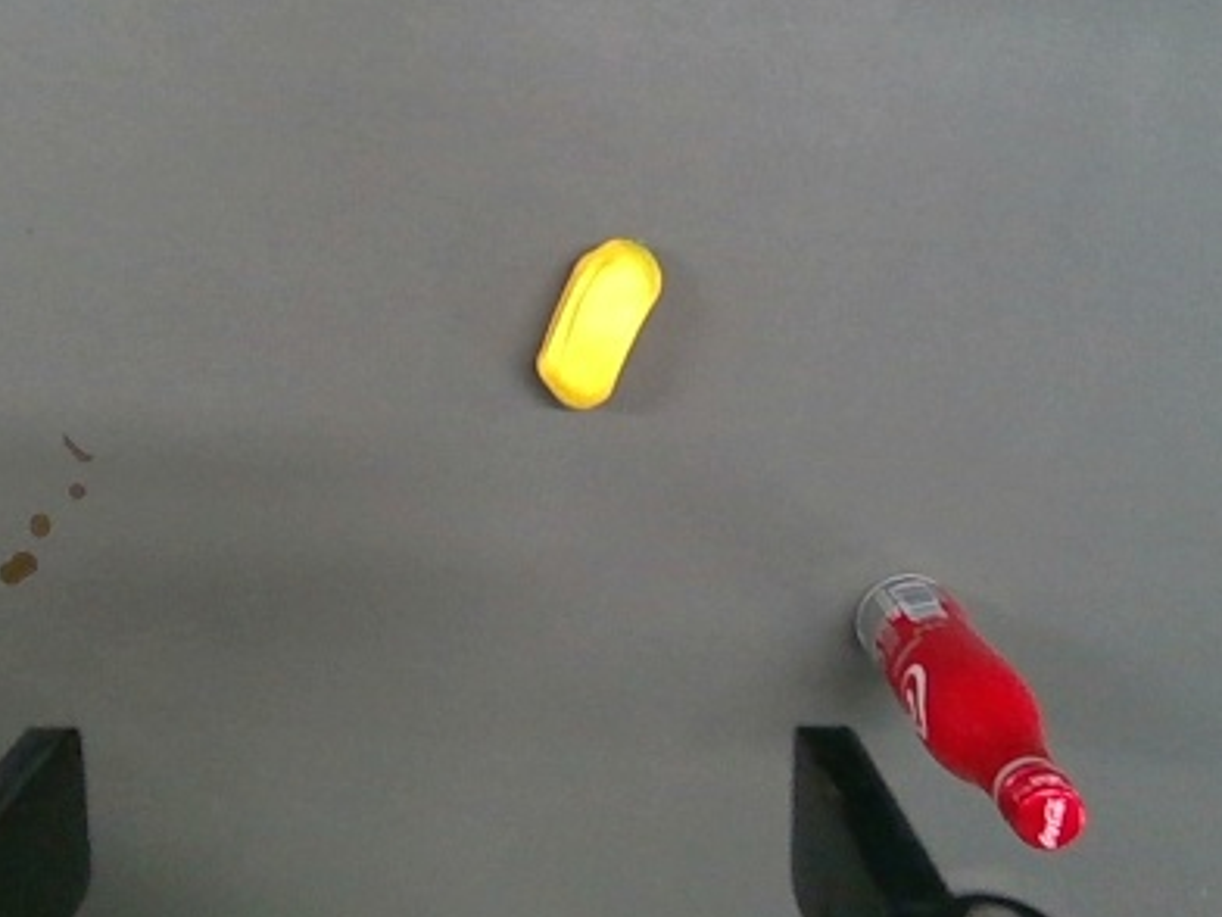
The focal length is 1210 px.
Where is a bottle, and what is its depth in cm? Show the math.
Position in the image: (974, 712)
Endpoints: (930, 747), (1018, 677)
Apparent size = sqrt((1018 - 930)**2 + (747 - 677)**2) = 112 px
True size ~ 4.9 cm
Depth = focal length * true size / apparent size = 1210 * 4.9 / 112 = 52.9 cm
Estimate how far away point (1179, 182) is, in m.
0.590
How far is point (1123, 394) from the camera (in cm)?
60.8
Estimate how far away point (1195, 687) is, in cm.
63.4
